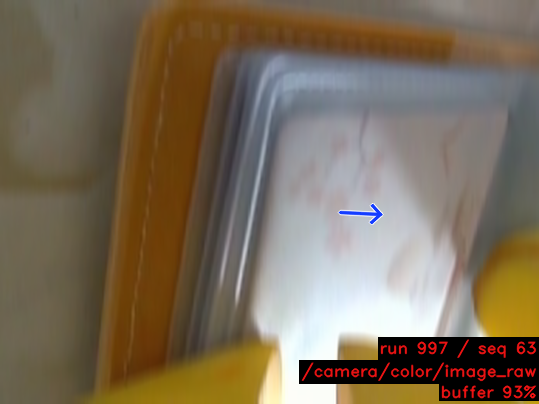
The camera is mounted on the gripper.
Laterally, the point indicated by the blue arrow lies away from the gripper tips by 12 mm to the right.
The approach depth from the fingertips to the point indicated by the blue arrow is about 17 mm.
